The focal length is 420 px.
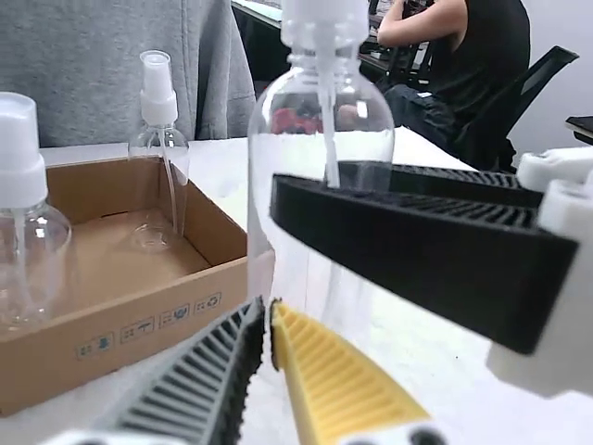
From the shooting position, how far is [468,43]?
133.9cm

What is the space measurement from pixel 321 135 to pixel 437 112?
1.44 m

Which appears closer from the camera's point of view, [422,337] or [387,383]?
[387,383]

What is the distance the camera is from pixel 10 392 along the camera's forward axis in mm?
256

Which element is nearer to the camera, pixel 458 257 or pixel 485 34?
pixel 458 257

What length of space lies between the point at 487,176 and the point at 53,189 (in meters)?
0.39

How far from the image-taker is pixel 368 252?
0.309 feet

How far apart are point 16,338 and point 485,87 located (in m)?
1.50

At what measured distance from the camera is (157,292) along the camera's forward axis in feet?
0.94

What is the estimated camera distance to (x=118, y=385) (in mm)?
298

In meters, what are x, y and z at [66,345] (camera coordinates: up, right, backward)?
(-0.075, -0.145, -0.264)

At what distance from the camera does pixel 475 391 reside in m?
0.32

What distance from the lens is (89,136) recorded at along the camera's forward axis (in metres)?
0.53

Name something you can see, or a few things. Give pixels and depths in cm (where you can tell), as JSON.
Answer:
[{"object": "held bottle", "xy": [320, 139], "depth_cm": 12.3}, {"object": "box", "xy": [121, 288]}]

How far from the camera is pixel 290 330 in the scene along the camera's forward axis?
0.11 metres

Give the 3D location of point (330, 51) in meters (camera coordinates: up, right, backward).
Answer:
(0.050, 0.009, -0.121)

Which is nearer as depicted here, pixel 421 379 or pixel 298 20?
pixel 298 20

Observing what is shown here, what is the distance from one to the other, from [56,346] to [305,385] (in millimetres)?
226
